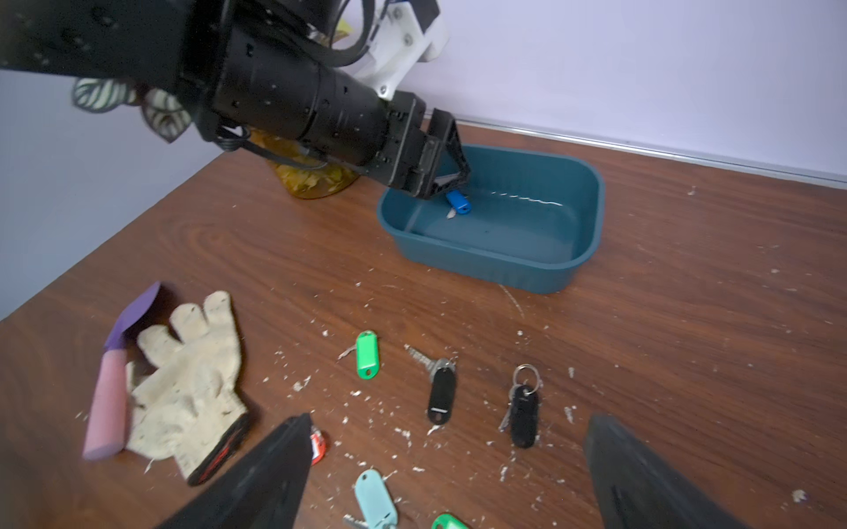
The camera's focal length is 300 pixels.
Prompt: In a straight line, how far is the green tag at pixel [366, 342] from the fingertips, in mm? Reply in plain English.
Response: The distance separating the green tag at pixel [366, 342] from the fingertips is 254 mm.

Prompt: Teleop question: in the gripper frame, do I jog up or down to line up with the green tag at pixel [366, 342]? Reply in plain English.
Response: In gripper coordinates, the vertical direction toward the green tag at pixel [366, 342] is down.

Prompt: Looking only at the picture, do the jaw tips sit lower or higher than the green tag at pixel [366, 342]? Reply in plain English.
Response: The jaw tips are lower in the picture.

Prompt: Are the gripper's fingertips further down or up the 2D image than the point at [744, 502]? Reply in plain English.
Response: In the 2D image, the gripper's fingertips appear further up.

